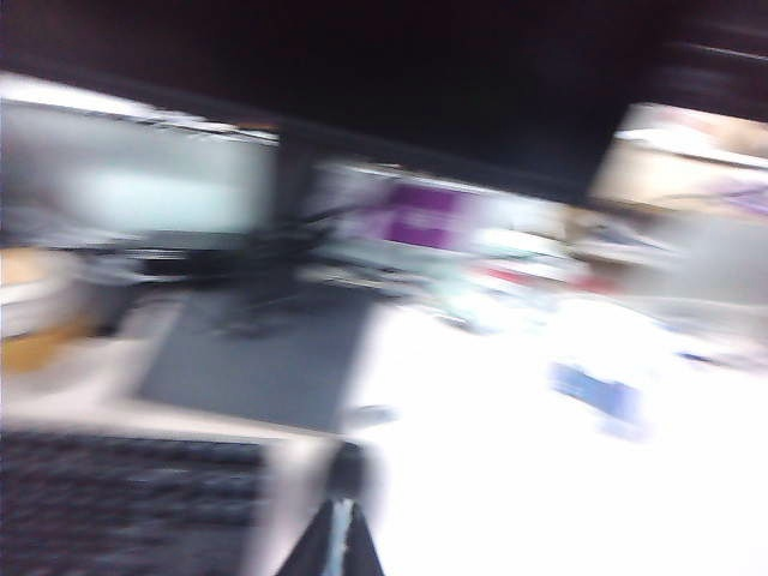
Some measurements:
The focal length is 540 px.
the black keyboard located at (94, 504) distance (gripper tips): 40.0 centimetres
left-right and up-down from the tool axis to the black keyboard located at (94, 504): 21.7 centimetres left, 25.9 centimetres down
